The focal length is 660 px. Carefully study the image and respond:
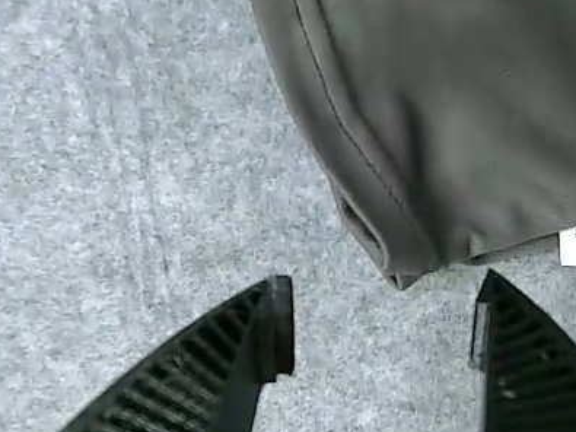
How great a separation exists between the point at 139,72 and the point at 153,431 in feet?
0.434

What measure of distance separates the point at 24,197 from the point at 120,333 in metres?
0.053

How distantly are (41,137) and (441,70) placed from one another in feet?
0.402

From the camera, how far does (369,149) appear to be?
0.643 feet

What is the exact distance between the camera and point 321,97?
19.4 centimetres

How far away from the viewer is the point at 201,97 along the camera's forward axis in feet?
0.649

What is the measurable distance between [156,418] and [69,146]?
13.5 cm

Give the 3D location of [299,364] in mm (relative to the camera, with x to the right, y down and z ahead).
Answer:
(4, 48, 218)

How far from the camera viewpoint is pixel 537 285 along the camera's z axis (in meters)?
0.201

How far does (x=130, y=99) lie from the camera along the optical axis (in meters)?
0.201

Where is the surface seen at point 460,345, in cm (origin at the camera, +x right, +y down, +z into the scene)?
(5.4, 4.1, 20.9)

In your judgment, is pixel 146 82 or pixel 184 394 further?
pixel 146 82

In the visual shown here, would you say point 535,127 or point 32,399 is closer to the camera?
point 535,127

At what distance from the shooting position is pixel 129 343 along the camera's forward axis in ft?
0.736

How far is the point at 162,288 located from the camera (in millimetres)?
217

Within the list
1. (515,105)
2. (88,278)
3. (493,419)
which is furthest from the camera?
(88,278)

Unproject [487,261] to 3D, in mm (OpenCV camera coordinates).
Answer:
(61, 14, 201)

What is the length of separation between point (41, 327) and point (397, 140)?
5.20 inches

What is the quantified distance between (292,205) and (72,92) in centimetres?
7.5

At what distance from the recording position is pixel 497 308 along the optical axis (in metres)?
0.117

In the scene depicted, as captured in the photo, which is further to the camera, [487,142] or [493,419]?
[487,142]

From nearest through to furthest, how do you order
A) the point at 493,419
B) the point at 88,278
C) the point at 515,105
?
1. the point at 493,419
2. the point at 515,105
3. the point at 88,278

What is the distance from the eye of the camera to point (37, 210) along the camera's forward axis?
0.215 metres
